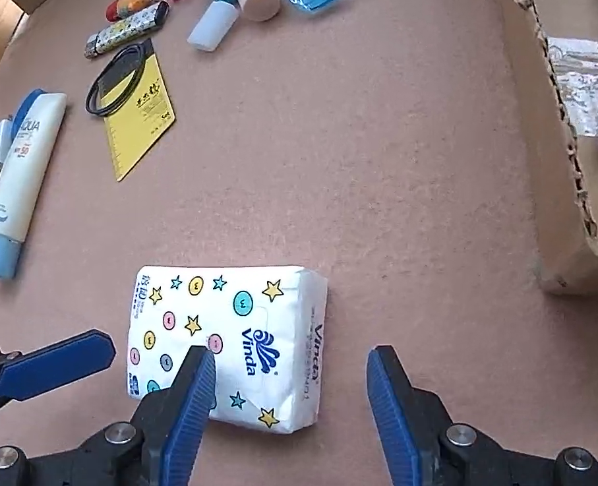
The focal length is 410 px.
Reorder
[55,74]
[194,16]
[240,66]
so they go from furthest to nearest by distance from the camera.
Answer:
[55,74] → [194,16] → [240,66]

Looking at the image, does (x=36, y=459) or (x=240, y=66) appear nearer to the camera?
(x=36, y=459)

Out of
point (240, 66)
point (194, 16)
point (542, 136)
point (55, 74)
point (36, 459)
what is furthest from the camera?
point (55, 74)

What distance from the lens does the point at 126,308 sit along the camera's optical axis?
188 mm

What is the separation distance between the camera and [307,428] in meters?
0.138

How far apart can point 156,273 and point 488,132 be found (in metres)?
0.135

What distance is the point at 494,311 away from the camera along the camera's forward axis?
0.122 metres

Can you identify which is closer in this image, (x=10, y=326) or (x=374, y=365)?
(x=374, y=365)

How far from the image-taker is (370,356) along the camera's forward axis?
115 millimetres

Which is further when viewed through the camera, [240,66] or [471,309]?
[240,66]

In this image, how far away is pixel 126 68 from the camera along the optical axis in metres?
0.238

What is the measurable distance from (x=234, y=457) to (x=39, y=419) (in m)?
0.155

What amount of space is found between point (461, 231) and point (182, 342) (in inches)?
4.08

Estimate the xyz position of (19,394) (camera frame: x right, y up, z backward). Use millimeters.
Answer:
(-120, -65, -136)

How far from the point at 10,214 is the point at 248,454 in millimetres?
225

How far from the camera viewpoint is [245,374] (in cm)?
12.2

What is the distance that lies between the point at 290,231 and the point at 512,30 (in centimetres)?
11.3

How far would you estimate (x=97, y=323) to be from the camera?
196 mm

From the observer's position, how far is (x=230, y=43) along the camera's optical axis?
0.201 m

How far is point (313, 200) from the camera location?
0.520ft

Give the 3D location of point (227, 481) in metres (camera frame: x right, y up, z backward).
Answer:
(-0.029, -0.099, -0.146)

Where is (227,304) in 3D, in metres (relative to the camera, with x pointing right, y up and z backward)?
(-0.023, -0.020, -0.131)

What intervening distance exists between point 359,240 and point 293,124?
6.1 cm
